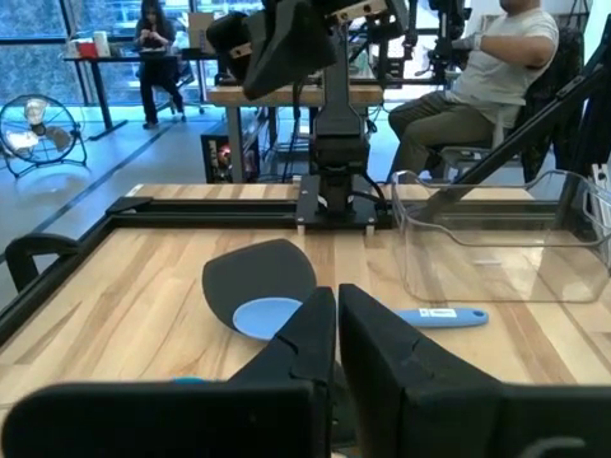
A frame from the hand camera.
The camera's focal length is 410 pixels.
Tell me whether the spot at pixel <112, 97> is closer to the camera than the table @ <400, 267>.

no

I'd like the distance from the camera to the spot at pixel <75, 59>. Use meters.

3.770m

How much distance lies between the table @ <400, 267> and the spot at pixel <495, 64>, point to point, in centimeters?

169.3cm

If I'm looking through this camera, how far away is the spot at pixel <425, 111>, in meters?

2.120m

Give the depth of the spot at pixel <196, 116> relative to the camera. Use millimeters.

4614mm

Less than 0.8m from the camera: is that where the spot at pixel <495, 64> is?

no

